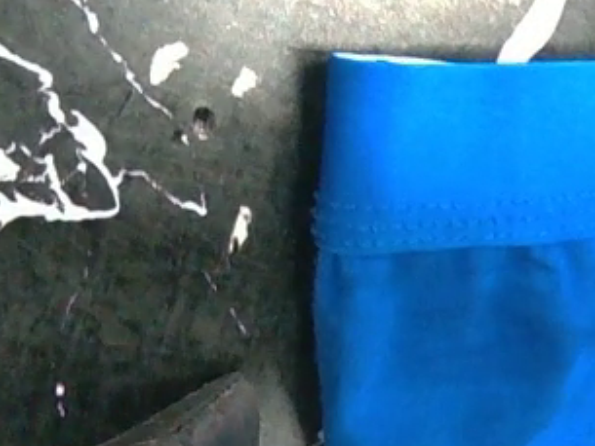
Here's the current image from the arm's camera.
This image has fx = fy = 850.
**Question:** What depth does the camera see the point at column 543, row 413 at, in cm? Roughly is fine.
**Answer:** 16cm

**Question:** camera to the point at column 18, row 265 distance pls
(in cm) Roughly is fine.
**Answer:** 14cm

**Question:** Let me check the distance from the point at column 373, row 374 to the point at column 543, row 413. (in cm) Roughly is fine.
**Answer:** 4cm

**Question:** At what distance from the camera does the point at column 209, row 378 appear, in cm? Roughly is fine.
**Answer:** 15cm

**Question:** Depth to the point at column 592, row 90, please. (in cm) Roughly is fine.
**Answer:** 14cm

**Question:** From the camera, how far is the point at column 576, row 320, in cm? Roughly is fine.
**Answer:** 16cm

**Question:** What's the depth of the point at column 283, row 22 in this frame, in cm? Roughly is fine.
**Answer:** 14cm

